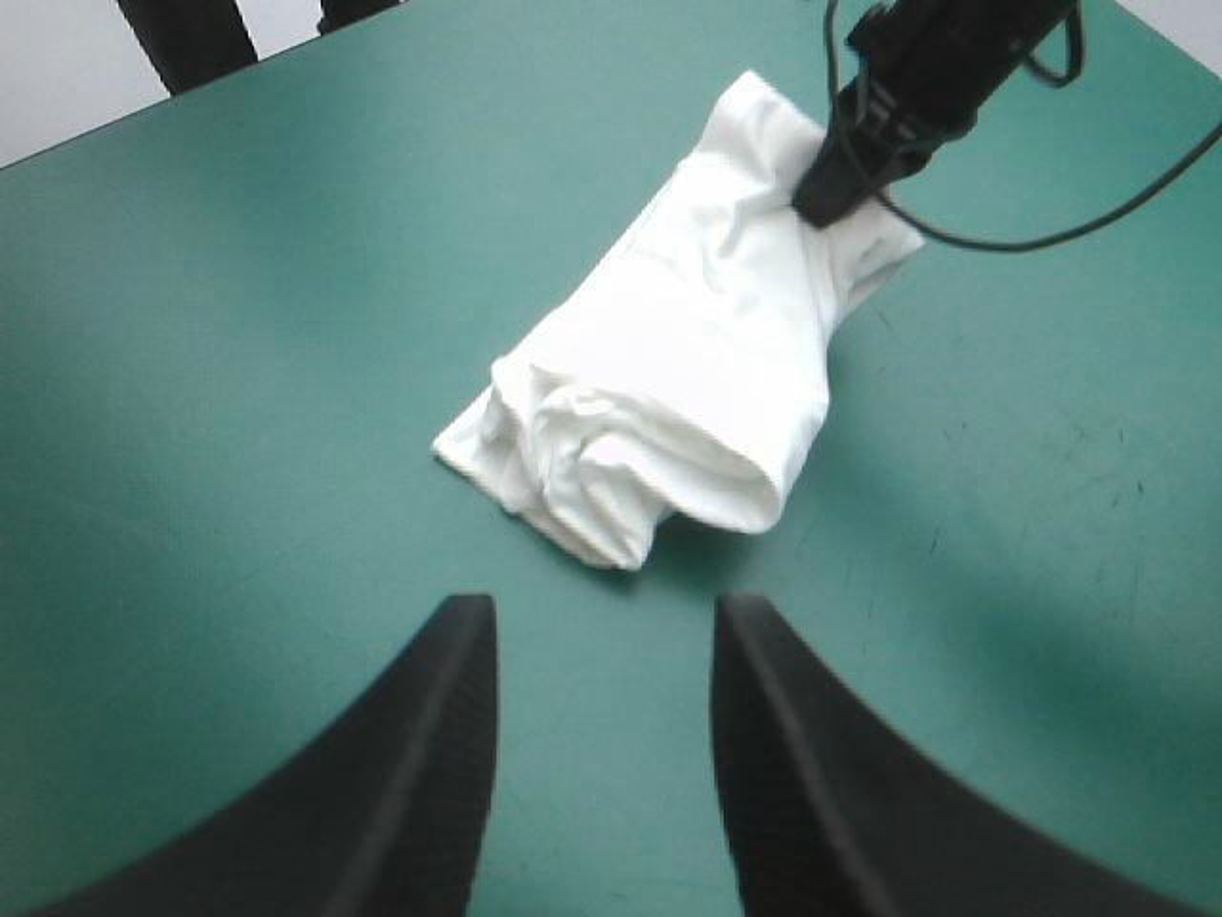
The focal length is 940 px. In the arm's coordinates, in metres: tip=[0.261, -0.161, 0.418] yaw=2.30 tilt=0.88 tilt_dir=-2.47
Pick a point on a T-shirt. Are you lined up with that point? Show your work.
T-shirt: pixel (669, 383)
Spot straight below the gripper: (569, 866)
Offset right in the image ≈ 0.047 m
Offset up in the image ≈ 0.193 m
Image right, in the arm's axes = (cos(yaw), sin(yaw)) = (cos(2.30), sin(2.30)) = (-0.666, 0.746)
Image up, in the arm's axes = (-sin(yaw), cos(yaw)) = (-0.746, -0.666)
Move = offset right · image right + offset up · image up = 0.047 · (-0.666, 0.746) + 0.193 · (-0.746, -0.666) = (-0.175, -0.093) m
Target = tip + move = (0.261, -0.161) + (-0.175, -0.093) = (0.086, -0.254) m
Length of the move = √((-0.175)² + (-0.093)²) = 0.198 m
Lined up (within 0.02 m)? 0.198 ≥ 0.02, so no
